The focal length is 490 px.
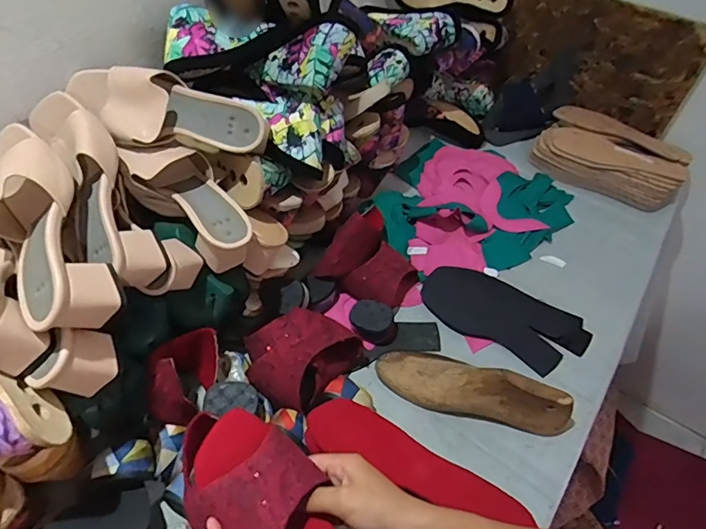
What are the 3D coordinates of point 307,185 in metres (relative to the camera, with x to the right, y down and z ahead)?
(-0.062, -0.105, 0.652)

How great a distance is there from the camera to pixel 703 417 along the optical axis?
1.416 m

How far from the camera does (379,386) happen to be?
0.649 metres

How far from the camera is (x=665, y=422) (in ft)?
4.817

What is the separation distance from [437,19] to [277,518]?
78.4 cm

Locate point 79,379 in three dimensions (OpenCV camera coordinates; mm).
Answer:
(-247, 104, 440)

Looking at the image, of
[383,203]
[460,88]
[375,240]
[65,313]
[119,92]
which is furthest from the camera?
[460,88]

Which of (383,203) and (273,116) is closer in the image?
(273,116)

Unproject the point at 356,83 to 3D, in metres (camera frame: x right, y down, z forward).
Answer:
(0.005, -0.313, 0.839)

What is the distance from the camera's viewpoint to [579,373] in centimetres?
67.5

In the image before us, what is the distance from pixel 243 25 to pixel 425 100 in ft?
1.471

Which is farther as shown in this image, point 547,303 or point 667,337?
point 667,337

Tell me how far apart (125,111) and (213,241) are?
18.2cm

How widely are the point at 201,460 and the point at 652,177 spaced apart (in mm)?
878

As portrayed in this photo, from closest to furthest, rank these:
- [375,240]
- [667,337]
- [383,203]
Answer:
[375,240], [383,203], [667,337]

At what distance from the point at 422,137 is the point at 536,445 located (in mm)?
637

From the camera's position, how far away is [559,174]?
936 millimetres

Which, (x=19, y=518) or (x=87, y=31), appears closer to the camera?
(x=19, y=518)

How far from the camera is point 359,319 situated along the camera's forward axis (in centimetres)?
67.7

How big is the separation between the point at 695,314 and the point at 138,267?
1352 millimetres

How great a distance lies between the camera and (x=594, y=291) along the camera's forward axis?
29.70 inches

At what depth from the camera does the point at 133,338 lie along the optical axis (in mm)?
539

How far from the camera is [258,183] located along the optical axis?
0.577m
